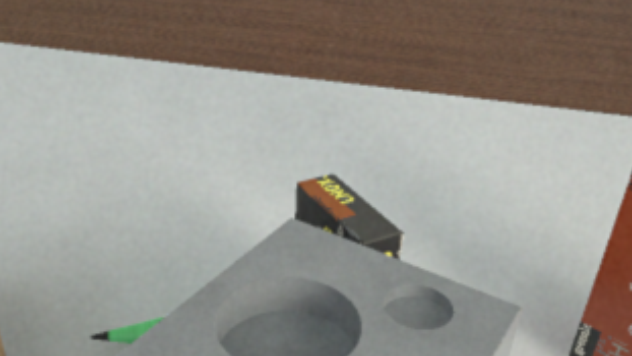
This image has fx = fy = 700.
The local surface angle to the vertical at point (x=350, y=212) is 89 deg.
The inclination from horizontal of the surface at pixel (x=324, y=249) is 0 deg.
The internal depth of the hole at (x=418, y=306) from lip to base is 0.006 meters.
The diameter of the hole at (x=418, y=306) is 0.025 meters.
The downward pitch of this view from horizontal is 29 deg.
